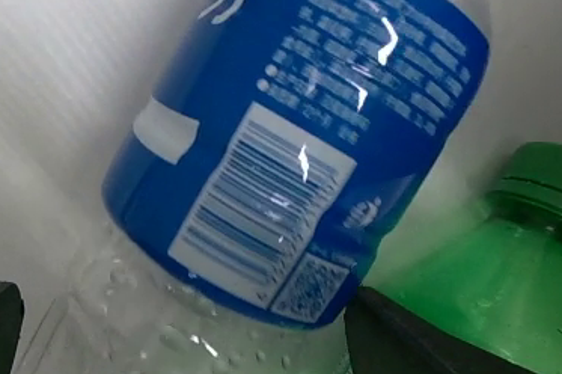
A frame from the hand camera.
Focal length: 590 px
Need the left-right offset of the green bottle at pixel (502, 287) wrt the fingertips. Right by 8.3 cm.
